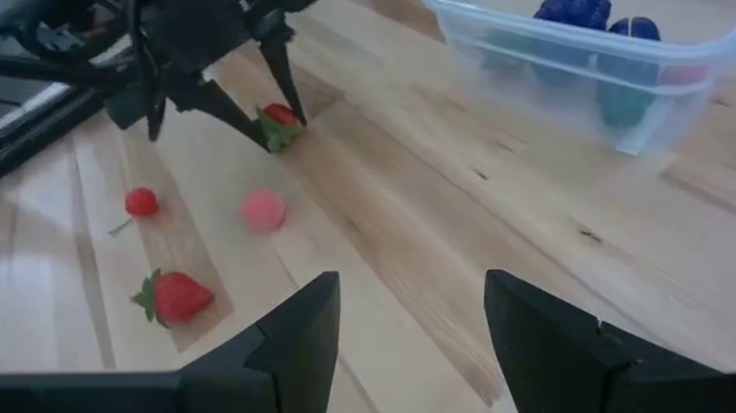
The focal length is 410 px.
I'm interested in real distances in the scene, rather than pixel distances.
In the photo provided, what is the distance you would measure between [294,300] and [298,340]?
0.062 ft

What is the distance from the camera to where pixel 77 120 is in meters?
0.521

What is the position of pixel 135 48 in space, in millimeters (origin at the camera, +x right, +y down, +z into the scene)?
(-150, -102, 267)

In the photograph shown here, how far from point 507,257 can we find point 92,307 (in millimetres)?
314

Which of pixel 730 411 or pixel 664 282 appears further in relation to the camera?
pixel 664 282

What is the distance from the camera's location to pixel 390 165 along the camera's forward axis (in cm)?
30.1

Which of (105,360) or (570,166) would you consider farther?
(105,360)

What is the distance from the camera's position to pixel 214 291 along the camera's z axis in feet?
0.947

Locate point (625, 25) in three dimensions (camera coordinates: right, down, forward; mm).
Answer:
(157, -110, 247)

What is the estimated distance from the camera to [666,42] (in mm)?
280

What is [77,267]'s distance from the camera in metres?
0.358

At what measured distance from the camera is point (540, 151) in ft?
0.863

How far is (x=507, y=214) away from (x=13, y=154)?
58.3 centimetres

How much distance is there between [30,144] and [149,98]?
34.6cm

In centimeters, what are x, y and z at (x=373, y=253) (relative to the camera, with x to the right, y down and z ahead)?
(0.4, 3.0, 26.2)

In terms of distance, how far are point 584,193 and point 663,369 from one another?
20.2cm

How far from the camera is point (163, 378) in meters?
0.035

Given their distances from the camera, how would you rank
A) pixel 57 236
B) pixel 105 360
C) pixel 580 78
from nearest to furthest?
1. pixel 580 78
2. pixel 105 360
3. pixel 57 236

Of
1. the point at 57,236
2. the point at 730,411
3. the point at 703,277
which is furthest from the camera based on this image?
the point at 57,236

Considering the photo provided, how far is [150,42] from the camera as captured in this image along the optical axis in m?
0.263

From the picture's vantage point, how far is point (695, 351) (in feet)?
0.573

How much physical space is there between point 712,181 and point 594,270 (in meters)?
0.081

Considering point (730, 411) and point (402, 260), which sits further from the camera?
point (402, 260)
